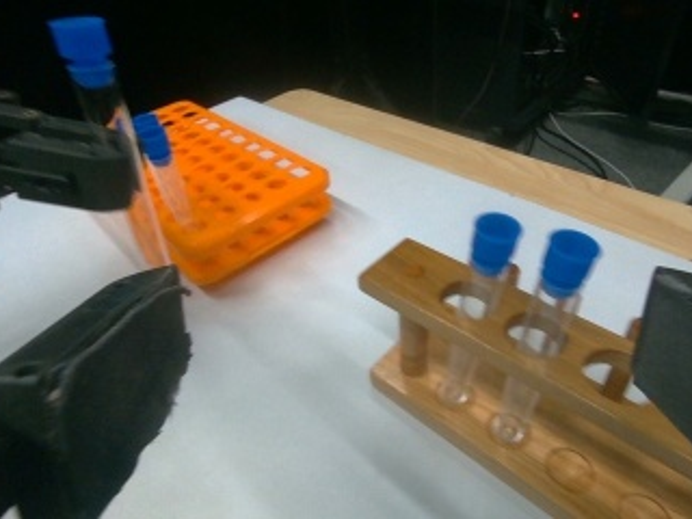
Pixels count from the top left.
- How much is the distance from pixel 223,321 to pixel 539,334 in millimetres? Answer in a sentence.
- Measured point to point, pixel 223,321 and pixel 539,334 are 213 mm apart.
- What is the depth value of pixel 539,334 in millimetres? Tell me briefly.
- The distance from the camera to pixel 539,334 is 166 mm.
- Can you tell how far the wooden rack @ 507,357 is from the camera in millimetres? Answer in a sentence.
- The image puts the wooden rack @ 507,357 at a depth of 166 mm.
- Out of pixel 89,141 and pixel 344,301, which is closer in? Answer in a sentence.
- Between pixel 89,141 and pixel 344,301, the one that comes first in depth is pixel 89,141.
